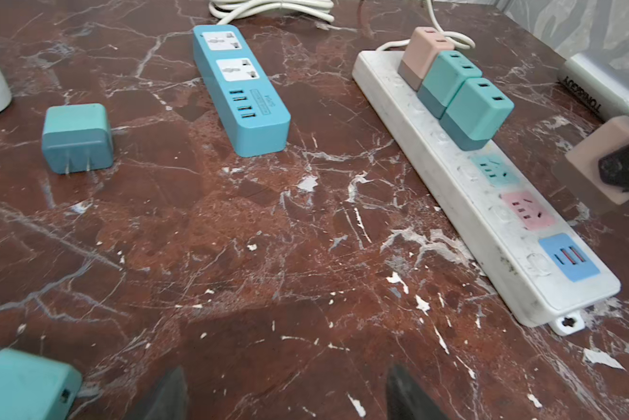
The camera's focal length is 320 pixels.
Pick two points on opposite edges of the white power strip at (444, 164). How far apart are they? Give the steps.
Real size ≈ 29.7 cm
Opposite edges: (354, 64), (580, 313)
Size in the image = √((580 - 354)² + (313 - 64)²) = 336 px
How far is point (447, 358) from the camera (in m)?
0.210
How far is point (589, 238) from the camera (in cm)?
30.2
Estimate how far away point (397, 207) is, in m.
0.282
